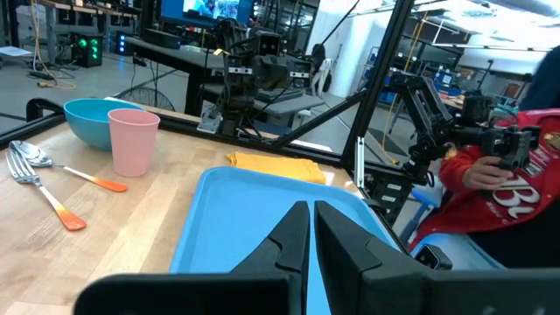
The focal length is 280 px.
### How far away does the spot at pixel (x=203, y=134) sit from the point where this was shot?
About 774 millimeters.

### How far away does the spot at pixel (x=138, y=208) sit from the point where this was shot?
About 442 millimeters.

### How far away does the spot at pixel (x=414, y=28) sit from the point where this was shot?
About 4844 millimeters.

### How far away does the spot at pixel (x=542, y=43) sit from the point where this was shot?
About 4089 millimeters.

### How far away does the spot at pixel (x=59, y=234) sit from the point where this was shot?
About 354 millimeters.

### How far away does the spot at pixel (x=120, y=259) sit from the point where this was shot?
About 345 millimeters.

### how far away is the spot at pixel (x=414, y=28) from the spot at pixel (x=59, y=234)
About 5684 millimeters.

